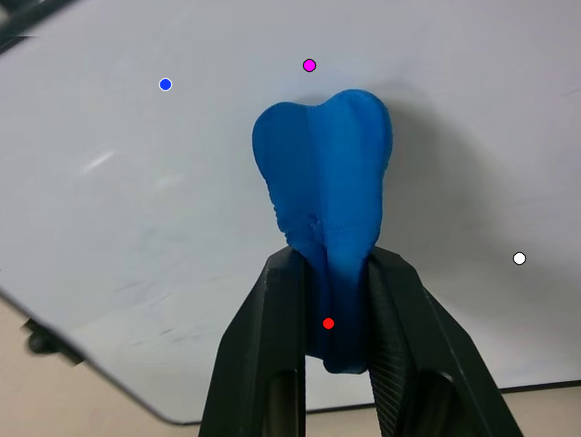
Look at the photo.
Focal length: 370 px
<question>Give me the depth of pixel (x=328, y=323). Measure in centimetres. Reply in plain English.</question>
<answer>Roughly 8.3 cm.</answer>
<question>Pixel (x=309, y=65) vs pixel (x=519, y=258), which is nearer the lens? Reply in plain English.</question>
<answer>Pretty sure it's pixel (x=309, y=65).</answer>
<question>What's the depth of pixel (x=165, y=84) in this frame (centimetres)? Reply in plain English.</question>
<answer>9.5 cm from the camera.</answer>
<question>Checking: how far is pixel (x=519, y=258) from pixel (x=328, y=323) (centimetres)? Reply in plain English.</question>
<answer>Close to 7.4 cm.</answer>
